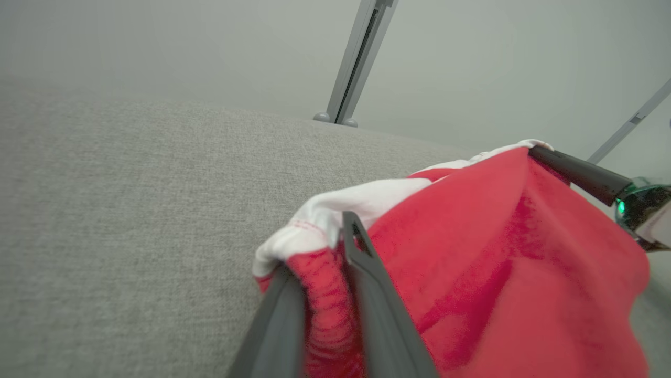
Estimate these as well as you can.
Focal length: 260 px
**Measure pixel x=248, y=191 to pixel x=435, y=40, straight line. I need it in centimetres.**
58 cm

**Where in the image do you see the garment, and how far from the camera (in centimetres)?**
x=498, y=262, 13 cm

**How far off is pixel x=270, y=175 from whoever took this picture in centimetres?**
17 cm

